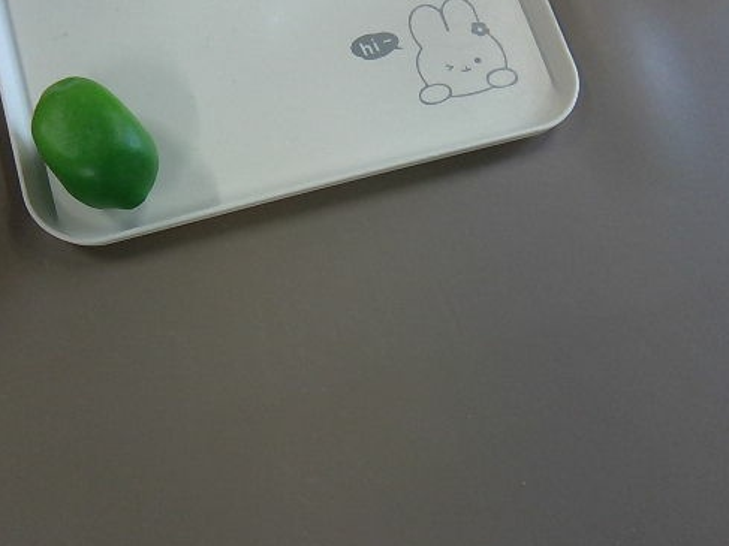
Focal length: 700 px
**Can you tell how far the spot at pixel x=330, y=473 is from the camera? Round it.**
About 13 in.

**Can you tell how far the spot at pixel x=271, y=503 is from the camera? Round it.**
About 13 in.

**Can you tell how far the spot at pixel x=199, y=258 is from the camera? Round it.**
About 14 in.

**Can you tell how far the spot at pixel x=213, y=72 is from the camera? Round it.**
About 15 in.

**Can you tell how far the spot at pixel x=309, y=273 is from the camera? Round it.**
About 14 in.

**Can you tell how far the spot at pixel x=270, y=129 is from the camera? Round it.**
About 15 in.

